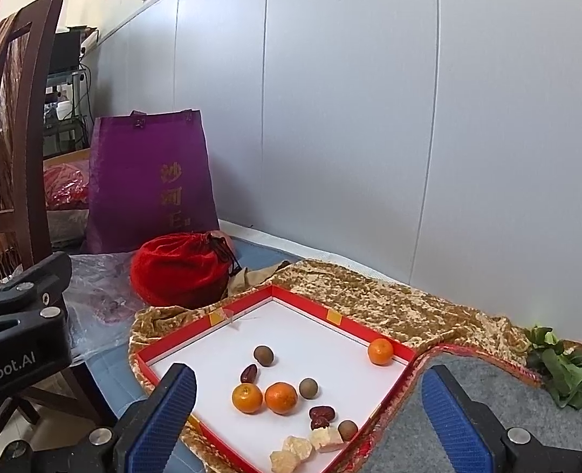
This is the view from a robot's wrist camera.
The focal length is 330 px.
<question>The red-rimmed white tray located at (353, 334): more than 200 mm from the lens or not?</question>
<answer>Yes</answer>
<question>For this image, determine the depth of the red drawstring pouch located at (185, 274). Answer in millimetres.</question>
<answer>503</answer>
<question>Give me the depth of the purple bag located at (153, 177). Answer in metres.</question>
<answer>0.564</answer>
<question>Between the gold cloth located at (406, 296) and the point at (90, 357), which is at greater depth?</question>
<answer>gold cloth located at (406, 296)</answer>
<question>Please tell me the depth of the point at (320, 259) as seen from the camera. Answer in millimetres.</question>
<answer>667</answer>
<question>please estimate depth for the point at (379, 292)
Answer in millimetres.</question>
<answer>569</answer>
